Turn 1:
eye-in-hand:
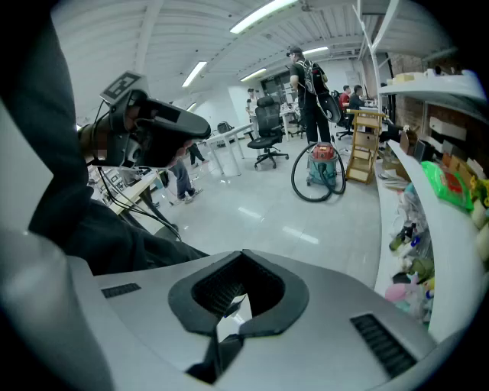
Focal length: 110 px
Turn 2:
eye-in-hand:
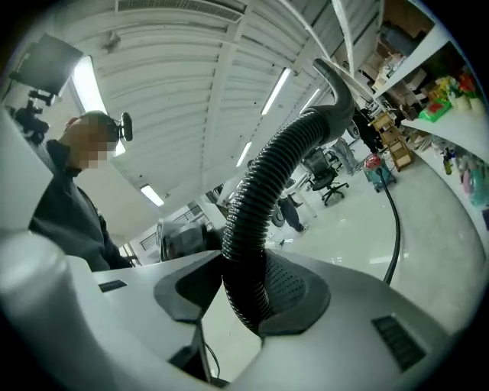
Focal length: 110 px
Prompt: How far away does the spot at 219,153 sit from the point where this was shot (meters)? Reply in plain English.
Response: Looks like 3.51 metres.

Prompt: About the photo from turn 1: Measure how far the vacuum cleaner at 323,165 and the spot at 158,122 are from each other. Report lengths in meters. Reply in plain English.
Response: Looks like 1.37 metres.

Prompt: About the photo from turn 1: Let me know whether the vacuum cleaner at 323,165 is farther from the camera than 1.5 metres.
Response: no

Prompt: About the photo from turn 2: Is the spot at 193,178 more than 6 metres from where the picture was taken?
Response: no

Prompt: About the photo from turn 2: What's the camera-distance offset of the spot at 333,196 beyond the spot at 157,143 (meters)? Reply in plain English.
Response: Roughly 0.39 metres farther from the camera.

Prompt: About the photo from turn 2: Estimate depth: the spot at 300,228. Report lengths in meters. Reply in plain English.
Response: I'd estimate 1.99 metres.

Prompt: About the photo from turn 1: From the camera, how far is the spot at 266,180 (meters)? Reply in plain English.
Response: About 1.71 metres from the camera.

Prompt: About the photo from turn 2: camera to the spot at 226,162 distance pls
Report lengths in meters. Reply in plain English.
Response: 4.41 metres.

